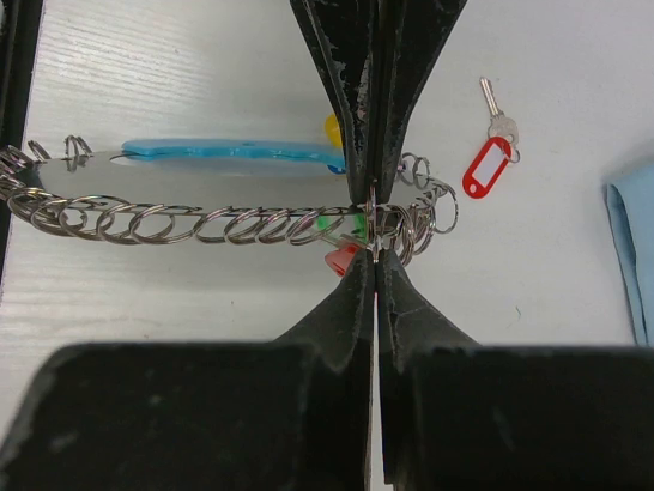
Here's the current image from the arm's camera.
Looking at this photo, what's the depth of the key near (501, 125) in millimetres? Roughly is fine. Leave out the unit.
329

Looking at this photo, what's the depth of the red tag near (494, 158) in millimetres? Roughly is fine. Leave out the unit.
326

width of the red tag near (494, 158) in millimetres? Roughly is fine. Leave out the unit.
22

